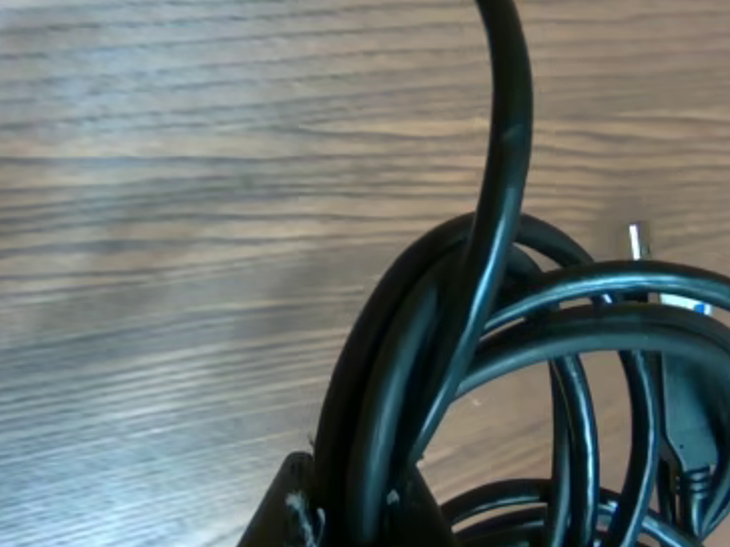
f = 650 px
distance from camera to the point at column 153, row 297 (cm): 25
Euclidean the point at column 438, row 79–the point at column 357, row 299 (cm): 10
d(the point at column 135, row 499, the point at column 692, row 111) (cm): 35
depth of the point at column 438, row 79 (cm): 29
depth reading for the point at column 351, row 293 (cm): 29
